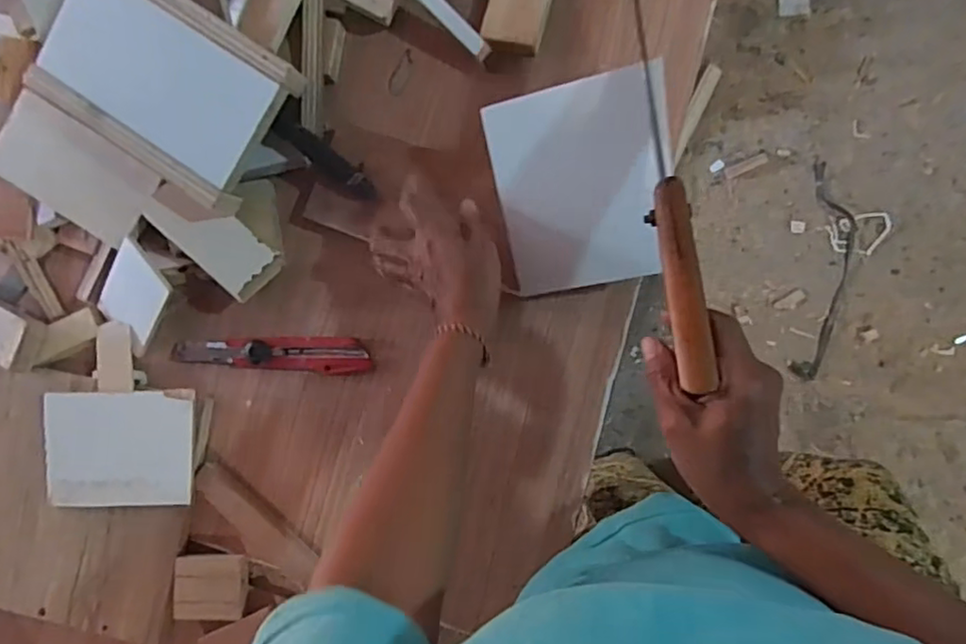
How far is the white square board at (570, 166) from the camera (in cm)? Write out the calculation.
Opposite edges: (559, 84), (603, 284)
True size across the view ≈ 15.4 cm
Size in the image = √((603 - 559)² + (284 - 84)²) = 205 px
Focal length ≈ 640 px
Depth = focal length × true size / size in the image = 640 × 15.4 / 205 = 48.1 cm
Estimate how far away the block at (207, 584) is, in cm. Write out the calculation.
Opposite edges: (173, 588), (250, 588)
True size across the view ≈ 6.8 cm
Size in the image = 250 - 173 = 77 px
Depth = focal length × true size / size in the image = 640 × 6.8 / 77 = 56.5 cm
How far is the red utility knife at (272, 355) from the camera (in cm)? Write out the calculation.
Opposite edges: (172, 350), (371, 357)
True size across the view ≈ 17.9 cm
Size in the image = √((371 - 172)² + (357 - 350)²) = 199 px
Depth = focal length × true size / size in the image = 640 × 17.9 / 199 = 57.6 cm
